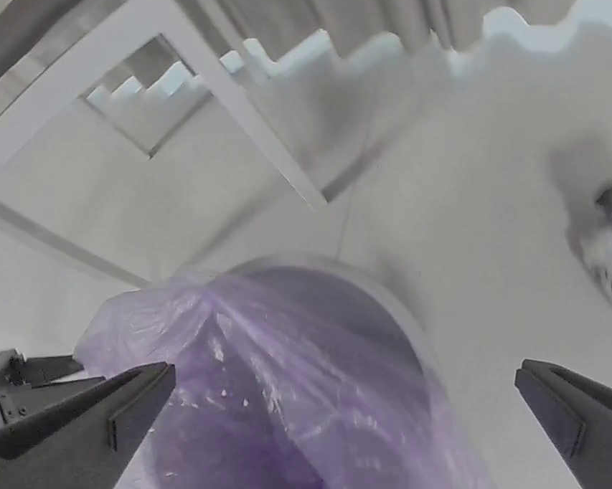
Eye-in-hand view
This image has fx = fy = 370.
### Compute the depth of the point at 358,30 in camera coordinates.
62.2cm

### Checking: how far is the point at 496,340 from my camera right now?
40.5cm

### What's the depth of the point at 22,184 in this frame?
114.7cm

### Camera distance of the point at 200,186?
72.0cm

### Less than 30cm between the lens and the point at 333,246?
No

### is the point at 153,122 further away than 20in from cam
Yes

